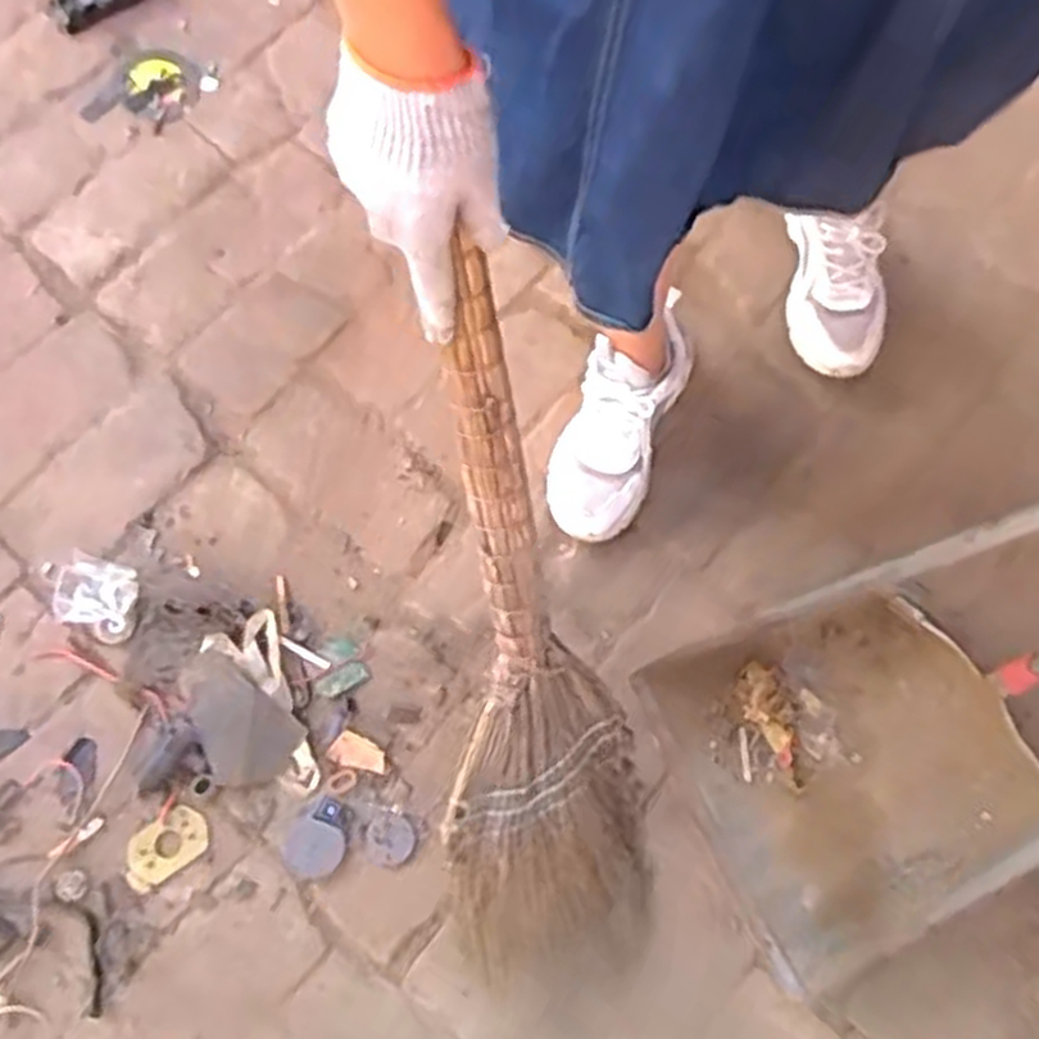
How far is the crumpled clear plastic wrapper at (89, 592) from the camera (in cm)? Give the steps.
Opposite edges: (103, 559), (103, 643)
Real size: about 8.3 cm
Size in pixels = 643 - 559 = 84 px
Focal length: about 990 px
Distance = focal length * real size / size in pixels = 990 * 8.3 / 84 = 97.8 cm
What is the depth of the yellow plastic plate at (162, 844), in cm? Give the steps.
Opposite edges: (124, 874), (205, 819)
Real size: about 9.1 cm
Size in pixels = sqrt((205 - 124)^2 + (874 - 819)^2) = 98 px
Distance = focal length * real size / size in pixels = 990 * 9.1 / 98 = 91.9 cm
